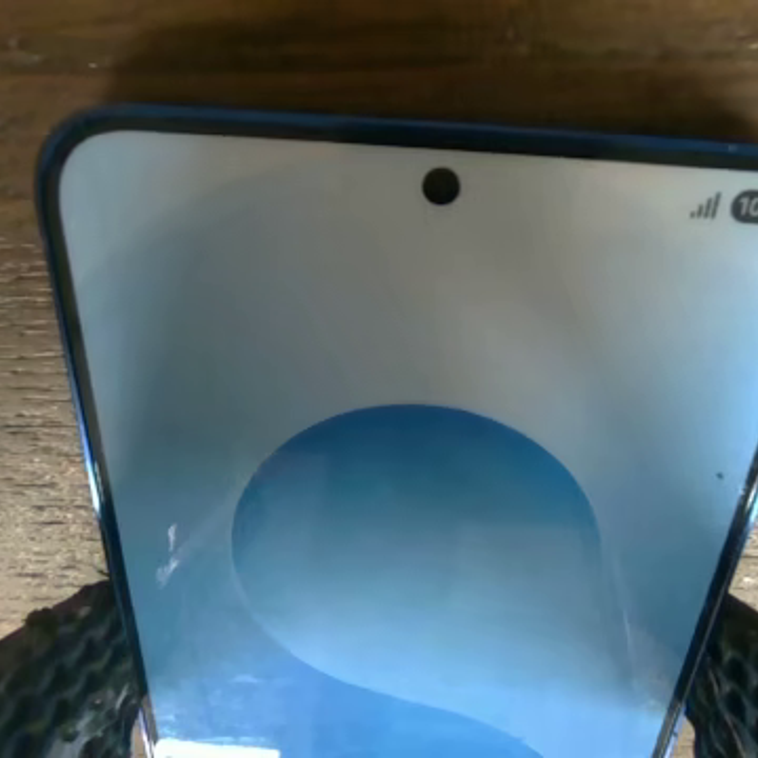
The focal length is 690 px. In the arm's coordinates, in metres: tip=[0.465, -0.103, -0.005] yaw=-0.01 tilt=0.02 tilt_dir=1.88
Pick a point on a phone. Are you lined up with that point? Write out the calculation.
Phone: pixel (441, 335)
Going straight down, the gripper lands at: (419, 622)
Gap right in the picture ≈ 0.002 m
Gap up in the picture ≈ 0.050 m
Picture right, in the arm's axes = (cos(yaw), sin(yaw)) = (cos(-0.01), sin(-0.01)) = (1.000, -0.010)
Picture up, in the arm's axes = (-sin(yaw), cos(yaw)) = (0.010, 1.000)
Move = gap right · picture right + gap up · picture up = 0.002 · (1.000, -0.010) + 0.050 · (0.010, 1.000) = (0.003, 0.050) m
New position = tip + move = (0.465, -0.103) + (0.003, 0.050) = (0.468, -0.053) m
Distance to move = √(0.003² + 0.050²) = 0.050 m
Lined up (within 0.02 m)? 0.050 ≥ 0.02, so no
